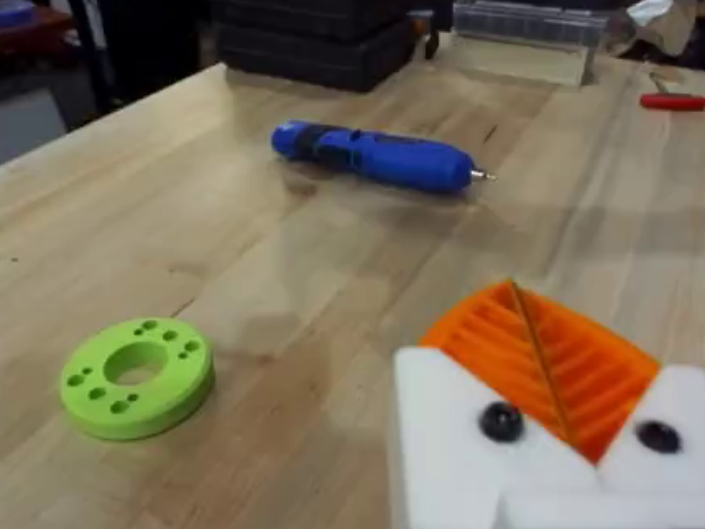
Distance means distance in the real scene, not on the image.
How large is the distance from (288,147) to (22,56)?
120.7 cm

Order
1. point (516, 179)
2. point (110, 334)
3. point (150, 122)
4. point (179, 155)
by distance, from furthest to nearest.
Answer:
point (150, 122) → point (179, 155) → point (516, 179) → point (110, 334)

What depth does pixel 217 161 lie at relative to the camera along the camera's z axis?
2.076ft

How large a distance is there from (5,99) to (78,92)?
1.31m

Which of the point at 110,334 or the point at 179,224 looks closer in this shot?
the point at 110,334

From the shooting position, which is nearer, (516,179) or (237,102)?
(516,179)

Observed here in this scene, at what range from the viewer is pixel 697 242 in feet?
1.65

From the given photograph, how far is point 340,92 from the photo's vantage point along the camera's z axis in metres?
0.78

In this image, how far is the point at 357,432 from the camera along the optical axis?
1.152 ft

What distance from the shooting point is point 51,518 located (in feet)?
1.02

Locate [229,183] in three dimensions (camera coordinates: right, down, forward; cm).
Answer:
(-12.1, -8.0, 59.6)

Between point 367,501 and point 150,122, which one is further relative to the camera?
point 150,122

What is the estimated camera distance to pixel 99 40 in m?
2.61

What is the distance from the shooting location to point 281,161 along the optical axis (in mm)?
631

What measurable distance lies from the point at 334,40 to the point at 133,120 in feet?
0.86

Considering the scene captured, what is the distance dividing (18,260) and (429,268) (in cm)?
33.5

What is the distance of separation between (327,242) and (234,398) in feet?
0.58

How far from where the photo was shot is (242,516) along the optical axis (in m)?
0.31

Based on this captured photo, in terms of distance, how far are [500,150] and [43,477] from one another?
20.33 inches

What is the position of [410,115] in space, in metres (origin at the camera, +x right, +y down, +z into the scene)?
(0.070, -0.178, 0.723)

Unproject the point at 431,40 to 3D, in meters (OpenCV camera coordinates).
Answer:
(0.120, -0.338, 0.911)

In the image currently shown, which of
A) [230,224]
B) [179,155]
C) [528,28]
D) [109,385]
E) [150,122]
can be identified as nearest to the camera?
[109,385]

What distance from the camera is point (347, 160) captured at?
0.58 m
